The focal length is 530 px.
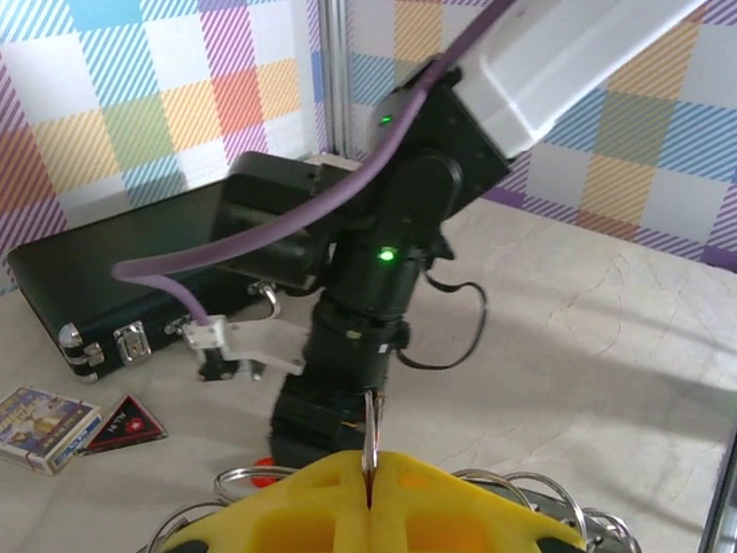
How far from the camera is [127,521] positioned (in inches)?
14.56

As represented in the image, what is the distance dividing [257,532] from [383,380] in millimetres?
275

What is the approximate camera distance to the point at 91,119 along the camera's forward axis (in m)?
0.66

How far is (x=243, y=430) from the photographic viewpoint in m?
0.44

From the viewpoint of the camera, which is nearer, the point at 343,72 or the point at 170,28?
the point at 170,28

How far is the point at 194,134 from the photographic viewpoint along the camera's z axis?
30.82 inches

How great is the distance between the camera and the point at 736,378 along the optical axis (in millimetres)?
480

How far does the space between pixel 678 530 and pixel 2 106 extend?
0.75m

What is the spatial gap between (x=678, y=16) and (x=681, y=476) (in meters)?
0.33

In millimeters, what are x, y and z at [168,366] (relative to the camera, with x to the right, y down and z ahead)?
(-193, 87, 502)

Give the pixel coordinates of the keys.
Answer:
(262, 468)

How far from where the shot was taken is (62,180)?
653mm

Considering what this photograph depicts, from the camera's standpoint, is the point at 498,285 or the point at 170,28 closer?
the point at 498,285

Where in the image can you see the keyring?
(370,433)

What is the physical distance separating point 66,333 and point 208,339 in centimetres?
19.8

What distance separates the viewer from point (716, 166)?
662mm

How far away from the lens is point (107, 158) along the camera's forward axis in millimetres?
689

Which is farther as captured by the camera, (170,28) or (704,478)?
(170,28)

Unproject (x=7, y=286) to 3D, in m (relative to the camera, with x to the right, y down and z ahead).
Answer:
(-0.446, 0.012, 0.639)
